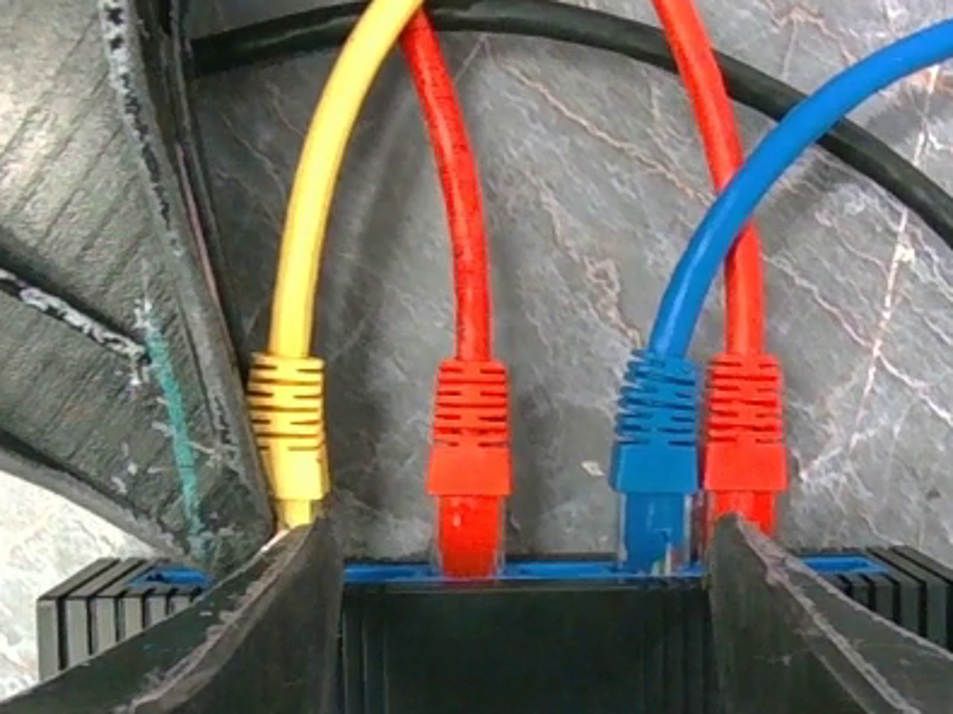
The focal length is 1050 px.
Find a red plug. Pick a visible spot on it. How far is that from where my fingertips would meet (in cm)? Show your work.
Where the fingertips would meet: at (524, 545), depth: about 15.0 cm
Red plug: at (474, 394), depth: about 16.6 cm
Ahead = object depth - fingertip depth = 16.6 - 15.0 = 1.6 cm
Right of the fingertips: about -0.8 cm
Down from the fingertips: about -2.2 cm
Straight-line distance = sqrt(ahead^2 + right^2 + down^2) = sqrt(1.6^2 + (-0.8)^2 + (-2.2)^2) = 2.8 cm
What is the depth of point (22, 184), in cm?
13.3
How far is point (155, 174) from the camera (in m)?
0.130
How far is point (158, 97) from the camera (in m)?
0.130
